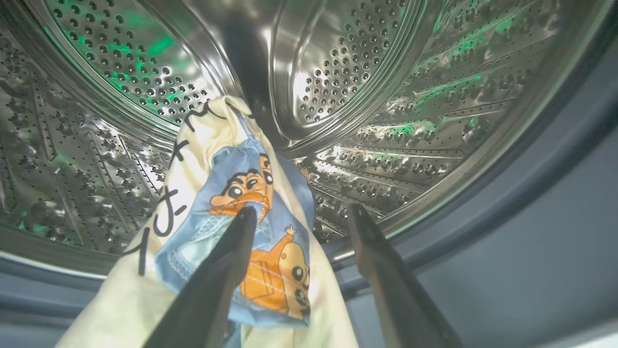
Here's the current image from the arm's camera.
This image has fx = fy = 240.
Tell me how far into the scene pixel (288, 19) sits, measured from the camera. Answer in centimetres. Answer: 25.7 centimetres
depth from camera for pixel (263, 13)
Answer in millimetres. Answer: 246 millimetres
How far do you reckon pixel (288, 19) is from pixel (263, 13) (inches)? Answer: 1.1 inches
